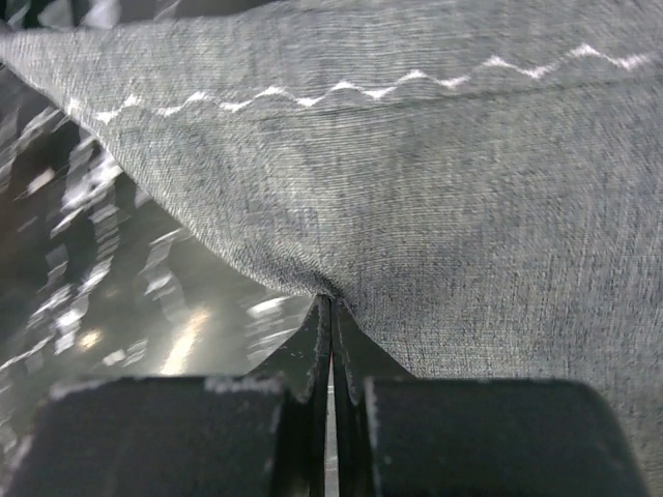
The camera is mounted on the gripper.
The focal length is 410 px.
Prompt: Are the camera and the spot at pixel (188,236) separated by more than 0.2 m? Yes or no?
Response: No

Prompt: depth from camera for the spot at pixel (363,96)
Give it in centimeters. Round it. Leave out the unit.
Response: 13

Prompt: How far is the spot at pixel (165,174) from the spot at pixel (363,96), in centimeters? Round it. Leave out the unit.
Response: 8

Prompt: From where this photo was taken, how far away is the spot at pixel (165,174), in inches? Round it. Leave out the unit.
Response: 6

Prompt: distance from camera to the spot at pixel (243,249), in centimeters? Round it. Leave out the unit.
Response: 16

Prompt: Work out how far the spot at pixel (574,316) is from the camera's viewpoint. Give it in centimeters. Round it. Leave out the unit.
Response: 14

